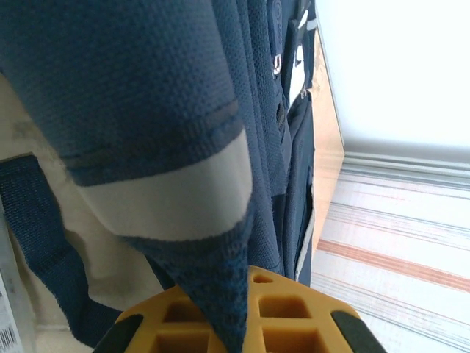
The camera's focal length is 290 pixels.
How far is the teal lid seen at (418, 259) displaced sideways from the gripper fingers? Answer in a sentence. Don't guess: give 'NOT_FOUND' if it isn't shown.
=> NOT_FOUND
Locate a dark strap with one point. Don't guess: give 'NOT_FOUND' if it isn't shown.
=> (37, 227)
